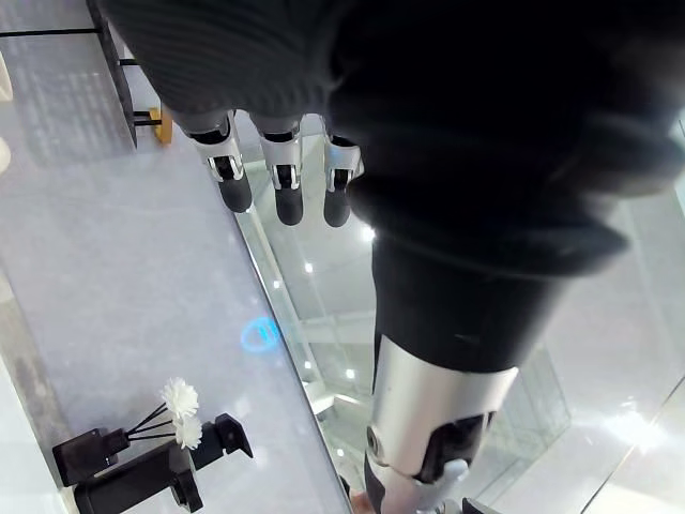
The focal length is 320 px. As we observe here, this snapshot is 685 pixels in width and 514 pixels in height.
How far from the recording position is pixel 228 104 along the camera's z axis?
0.078 m

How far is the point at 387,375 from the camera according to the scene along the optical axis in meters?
0.073

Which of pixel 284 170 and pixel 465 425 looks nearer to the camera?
pixel 465 425

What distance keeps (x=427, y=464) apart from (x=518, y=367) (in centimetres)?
3.2

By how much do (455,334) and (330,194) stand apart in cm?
11.7

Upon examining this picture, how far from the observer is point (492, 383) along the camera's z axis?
0.065 metres

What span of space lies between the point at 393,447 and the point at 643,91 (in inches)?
3.19

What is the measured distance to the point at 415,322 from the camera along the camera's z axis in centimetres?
6.3

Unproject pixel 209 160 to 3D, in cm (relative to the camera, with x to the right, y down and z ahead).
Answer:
(-5.9, -4.4, 13.4)

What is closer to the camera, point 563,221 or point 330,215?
point 563,221

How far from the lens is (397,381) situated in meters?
0.071

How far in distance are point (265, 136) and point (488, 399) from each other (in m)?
0.123

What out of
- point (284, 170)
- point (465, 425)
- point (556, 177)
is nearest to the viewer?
point (556, 177)

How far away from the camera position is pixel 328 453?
0.553 m

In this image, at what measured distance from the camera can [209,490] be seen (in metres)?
0.455

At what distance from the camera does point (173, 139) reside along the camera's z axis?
50.9 cm

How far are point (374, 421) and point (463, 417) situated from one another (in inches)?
0.93

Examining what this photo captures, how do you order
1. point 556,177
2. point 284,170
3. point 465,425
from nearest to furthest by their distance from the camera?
point 556,177, point 465,425, point 284,170

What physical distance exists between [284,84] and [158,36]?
2.3 cm

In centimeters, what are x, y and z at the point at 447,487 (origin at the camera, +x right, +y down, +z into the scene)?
(2.4, 5.6, 8.1)

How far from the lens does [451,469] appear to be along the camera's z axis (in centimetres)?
7.6

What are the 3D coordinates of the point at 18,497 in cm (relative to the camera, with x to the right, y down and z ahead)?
(-30.5, 21.1, 28.5)
